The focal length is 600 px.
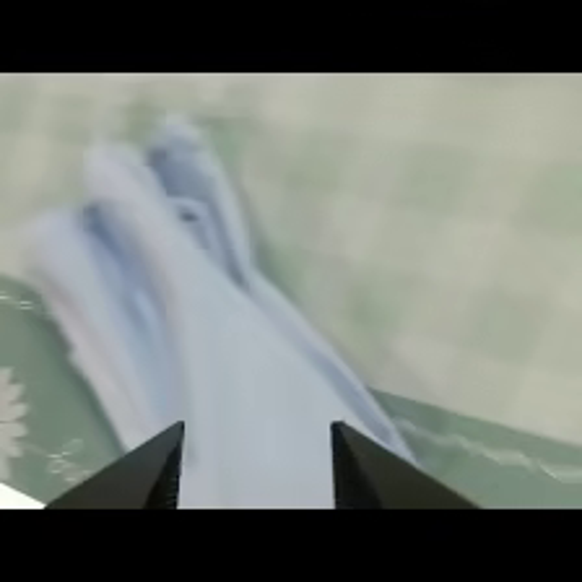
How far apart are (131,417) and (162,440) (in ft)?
1.008

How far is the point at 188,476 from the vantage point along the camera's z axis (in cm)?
44.0

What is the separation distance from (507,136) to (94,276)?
0.314 metres

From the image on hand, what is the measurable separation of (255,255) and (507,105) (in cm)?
18.3

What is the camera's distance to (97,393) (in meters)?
0.495

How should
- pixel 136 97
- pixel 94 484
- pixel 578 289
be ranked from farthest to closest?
pixel 136 97, pixel 578 289, pixel 94 484

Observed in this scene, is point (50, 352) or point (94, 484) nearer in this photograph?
point (94, 484)

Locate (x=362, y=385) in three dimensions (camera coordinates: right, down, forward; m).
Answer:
(0.072, 0.041, 0.392)

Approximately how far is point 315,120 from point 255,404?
0.199 meters

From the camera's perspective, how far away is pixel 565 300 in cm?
33.7

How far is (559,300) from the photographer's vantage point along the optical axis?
338 mm

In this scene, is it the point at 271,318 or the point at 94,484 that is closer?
the point at 94,484

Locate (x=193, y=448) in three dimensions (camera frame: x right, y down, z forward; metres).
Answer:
(-0.044, 0.092, 0.440)

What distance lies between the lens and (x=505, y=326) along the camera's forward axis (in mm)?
351

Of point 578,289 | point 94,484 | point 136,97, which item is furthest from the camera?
point 136,97

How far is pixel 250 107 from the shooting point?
423 millimetres

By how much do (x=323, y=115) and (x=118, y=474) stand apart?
0.316 metres

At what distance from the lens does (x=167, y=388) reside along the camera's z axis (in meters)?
0.451

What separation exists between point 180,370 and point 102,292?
95mm

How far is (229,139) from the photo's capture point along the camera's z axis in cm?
43.2

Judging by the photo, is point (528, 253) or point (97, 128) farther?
point (97, 128)

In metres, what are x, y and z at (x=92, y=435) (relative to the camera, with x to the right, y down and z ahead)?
(-0.135, 0.095, 0.503)

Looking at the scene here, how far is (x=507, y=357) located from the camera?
0.352 meters
